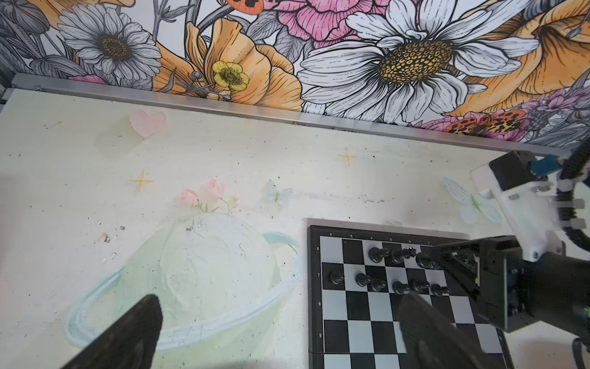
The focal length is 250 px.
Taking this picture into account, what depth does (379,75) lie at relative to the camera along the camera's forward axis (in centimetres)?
40.4

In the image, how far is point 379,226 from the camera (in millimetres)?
407

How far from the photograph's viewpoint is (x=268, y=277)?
335mm

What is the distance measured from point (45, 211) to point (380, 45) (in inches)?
19.40

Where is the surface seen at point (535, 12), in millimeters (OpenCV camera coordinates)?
(309, -207, 323)

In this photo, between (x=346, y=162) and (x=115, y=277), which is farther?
(x=346, y=162)

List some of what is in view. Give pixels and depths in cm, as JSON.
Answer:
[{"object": "black-and-silver chessboard", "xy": [358, 322], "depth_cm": 32.8}, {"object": "pale painted bench", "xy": [54, 186], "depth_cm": 30.7}]

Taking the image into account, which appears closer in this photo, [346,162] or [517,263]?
[517,263]

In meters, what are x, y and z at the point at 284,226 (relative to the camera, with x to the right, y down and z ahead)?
(-0.018, 0.056, 0.367)

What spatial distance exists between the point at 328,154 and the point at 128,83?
365mm

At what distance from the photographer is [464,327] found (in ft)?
1.192

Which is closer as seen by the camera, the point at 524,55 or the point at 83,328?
the point at 83,328

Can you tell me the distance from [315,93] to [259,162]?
0.516ft

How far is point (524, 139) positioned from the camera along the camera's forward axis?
0.603 meters

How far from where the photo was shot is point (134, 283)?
29.4cm

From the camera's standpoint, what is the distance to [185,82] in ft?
1.326

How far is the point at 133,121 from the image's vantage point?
0.365m

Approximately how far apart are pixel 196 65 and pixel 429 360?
16.44 inches
